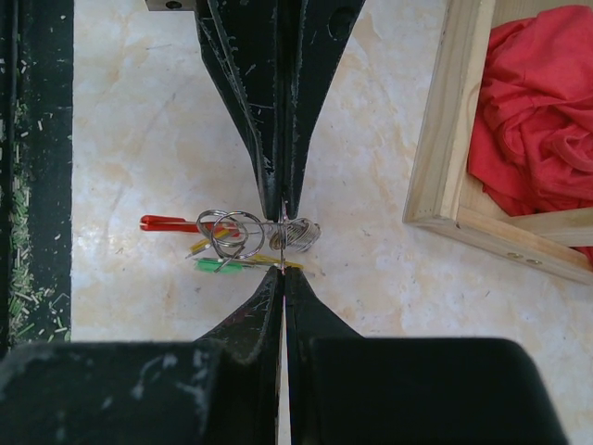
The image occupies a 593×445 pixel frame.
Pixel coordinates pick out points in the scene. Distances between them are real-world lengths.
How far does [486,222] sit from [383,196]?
88 millimetres

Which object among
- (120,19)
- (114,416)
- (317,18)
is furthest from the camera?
(120,19)

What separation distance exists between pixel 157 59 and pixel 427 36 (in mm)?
261

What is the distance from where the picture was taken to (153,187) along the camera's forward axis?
0.27 m

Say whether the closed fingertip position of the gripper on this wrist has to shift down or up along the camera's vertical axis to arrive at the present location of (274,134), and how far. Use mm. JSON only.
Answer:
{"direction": "up", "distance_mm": 51}

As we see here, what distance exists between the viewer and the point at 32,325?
0.25 m

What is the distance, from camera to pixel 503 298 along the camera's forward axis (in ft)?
1.18

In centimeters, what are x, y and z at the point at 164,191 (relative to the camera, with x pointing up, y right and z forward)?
(2.6, -10.0, 27.3)

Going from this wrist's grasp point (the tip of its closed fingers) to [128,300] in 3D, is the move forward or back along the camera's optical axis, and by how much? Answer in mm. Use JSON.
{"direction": "forward", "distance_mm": 110}

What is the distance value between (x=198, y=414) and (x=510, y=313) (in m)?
0.41

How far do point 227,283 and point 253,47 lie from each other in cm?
20.8

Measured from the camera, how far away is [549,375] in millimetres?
366

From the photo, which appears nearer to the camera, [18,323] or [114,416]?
[114,416]

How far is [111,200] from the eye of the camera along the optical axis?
26.2 cm

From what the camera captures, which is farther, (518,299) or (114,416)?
(518,299)

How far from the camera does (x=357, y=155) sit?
326mm

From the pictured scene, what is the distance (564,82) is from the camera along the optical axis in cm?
30.0

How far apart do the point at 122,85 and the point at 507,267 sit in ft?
1.27

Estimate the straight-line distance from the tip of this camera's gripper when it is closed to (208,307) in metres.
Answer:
0.15

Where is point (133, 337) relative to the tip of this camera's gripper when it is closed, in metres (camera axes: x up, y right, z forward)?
(-0.060, -0.112, 0.108)

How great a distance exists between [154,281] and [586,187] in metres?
0.37

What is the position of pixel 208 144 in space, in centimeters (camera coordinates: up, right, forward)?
(6.4, -7.0, 28.7)

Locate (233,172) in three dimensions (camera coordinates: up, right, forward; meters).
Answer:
(0.042, -0.051, 0.290)

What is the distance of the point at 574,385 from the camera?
1.235ft

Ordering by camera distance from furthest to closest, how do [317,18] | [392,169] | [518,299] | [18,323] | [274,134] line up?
[518,299] > [392,169] > [18,323] > [274,134] > [317,18]

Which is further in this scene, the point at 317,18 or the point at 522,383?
the point at 317,18

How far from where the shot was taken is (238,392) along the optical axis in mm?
40
